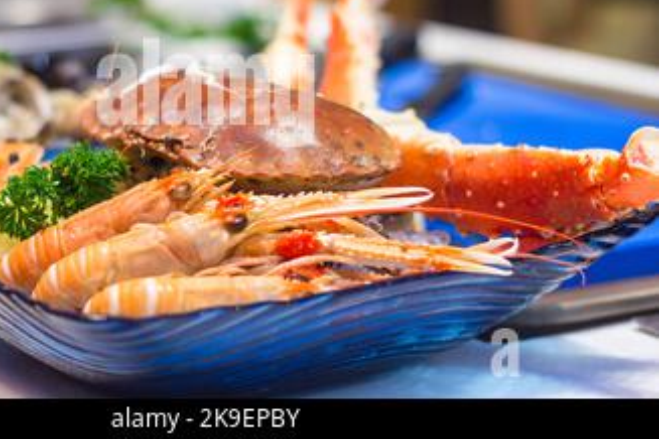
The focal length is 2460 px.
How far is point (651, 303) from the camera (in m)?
1.22
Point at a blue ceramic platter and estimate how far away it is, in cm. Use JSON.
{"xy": [242, 329], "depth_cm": 108.3}
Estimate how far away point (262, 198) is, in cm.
113.5
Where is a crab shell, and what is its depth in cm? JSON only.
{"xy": [242, 139], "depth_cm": 115.4}
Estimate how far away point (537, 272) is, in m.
1.13
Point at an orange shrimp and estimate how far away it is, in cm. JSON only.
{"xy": [202, 238], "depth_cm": 111.0}
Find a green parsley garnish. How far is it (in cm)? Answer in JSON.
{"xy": [57, 190], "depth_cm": 117.7}
